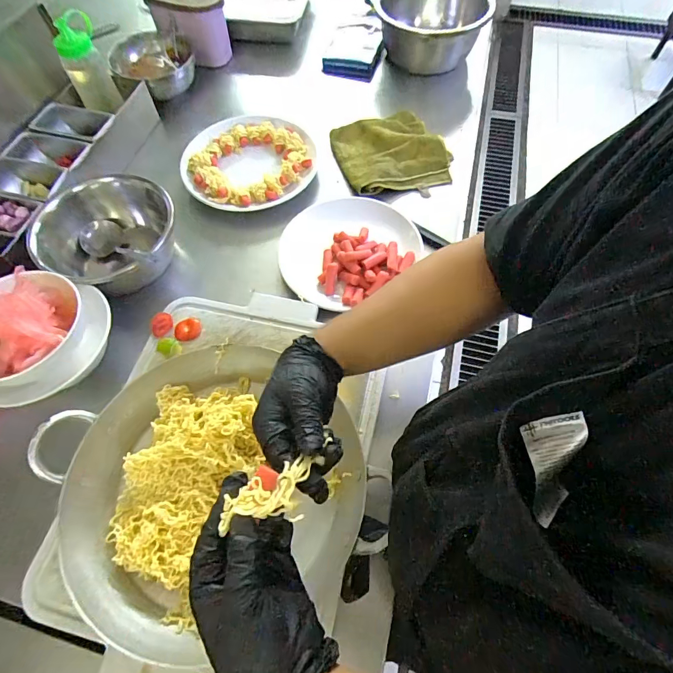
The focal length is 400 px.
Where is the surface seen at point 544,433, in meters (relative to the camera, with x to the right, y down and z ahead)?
(0.110, 0.051, 0.215)

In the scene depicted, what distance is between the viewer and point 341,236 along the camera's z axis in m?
0.676

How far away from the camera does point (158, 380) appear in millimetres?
517

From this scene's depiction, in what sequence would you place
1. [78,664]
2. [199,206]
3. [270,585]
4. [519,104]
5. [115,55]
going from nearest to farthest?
1. [270,585]
2. [78,664]
3. [199,206]
4. [115,55]
5. [519,104]

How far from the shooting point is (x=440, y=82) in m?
0.953

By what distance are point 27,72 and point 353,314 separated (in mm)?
921

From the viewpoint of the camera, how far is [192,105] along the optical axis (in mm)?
1043

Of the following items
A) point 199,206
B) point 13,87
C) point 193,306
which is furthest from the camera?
point 13,87

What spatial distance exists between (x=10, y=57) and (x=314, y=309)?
81.1 cm

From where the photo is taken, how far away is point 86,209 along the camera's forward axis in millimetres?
683

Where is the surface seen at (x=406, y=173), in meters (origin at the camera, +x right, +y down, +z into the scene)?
(0.133, -0.311, 0.772)

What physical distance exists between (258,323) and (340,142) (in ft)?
1.409

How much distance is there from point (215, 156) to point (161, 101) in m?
0.360

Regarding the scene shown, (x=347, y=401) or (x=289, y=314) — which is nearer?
(x=347, y=401)

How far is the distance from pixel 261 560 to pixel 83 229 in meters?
0.653

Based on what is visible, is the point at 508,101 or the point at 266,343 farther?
the point at 508,101

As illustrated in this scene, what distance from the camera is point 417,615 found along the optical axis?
11.64 inches

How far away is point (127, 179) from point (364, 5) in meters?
0.873

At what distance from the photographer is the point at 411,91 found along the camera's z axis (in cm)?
97.4

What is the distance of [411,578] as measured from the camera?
307 millimetres

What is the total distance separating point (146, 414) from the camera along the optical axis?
0.515m

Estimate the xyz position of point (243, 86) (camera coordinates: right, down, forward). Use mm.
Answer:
(-244, -654, 1060)
